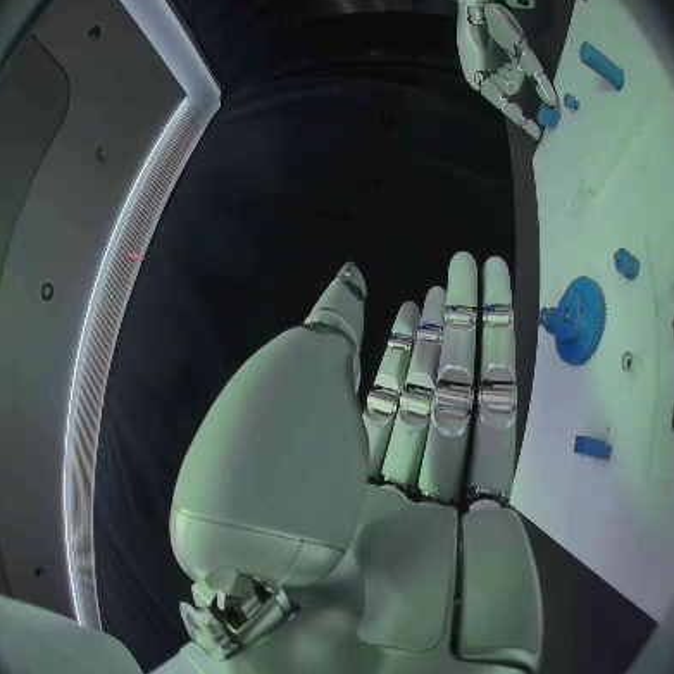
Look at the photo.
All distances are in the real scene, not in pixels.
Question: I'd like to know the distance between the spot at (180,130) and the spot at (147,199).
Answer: 45 centimeters

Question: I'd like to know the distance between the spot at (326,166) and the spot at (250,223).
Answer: 31 centimeters

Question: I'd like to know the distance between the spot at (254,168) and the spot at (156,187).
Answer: 73 centimeters

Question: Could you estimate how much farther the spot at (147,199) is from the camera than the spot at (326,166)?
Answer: 24 centimeters

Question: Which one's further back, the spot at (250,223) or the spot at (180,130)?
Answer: the spot at (180,130)

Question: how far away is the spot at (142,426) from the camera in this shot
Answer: 73 centimeters

